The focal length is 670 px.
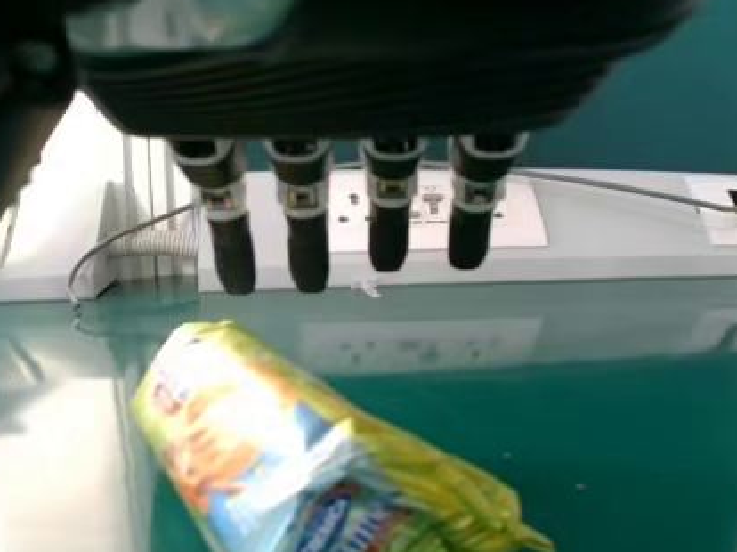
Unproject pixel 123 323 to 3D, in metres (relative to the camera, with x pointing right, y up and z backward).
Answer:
(-0.176, -0.033, -0.461)

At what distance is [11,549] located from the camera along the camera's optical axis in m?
0.17

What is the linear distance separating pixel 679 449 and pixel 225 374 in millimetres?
170

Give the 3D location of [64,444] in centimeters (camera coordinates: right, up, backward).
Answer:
(-12.3, -6.8, -24.9)

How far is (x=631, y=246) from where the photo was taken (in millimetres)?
589

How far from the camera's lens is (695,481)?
0.687ft

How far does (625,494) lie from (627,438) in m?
0.04

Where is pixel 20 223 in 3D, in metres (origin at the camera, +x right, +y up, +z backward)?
(-0.323, 0.052, -0.574)

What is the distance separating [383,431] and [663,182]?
0.59 metres

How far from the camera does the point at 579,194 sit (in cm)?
62.9

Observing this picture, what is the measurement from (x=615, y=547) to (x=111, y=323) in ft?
1.27

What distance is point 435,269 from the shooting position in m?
0.57

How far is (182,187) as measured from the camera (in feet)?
2.14

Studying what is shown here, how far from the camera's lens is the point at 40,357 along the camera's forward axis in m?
0.37

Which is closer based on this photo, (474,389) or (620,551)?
(620,551)

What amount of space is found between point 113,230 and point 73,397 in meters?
0.34

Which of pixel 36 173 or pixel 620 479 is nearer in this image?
pixel 620 479

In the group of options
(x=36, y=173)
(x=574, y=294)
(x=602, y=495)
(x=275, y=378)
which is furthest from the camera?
(x=36, y=173)

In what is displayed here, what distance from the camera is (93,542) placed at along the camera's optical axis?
0.592ft

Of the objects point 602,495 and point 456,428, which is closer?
point 602,495

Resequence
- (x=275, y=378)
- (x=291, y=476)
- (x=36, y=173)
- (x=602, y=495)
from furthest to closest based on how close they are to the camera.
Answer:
(x=36, y=173)
(x=602, y=495)
(x=275, y=378)
(x=291, y=476)

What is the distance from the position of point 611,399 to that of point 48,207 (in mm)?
526

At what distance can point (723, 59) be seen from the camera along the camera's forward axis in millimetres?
653
